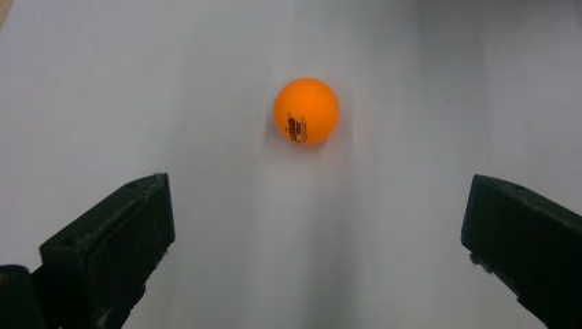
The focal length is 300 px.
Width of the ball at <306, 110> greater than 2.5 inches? Nope.
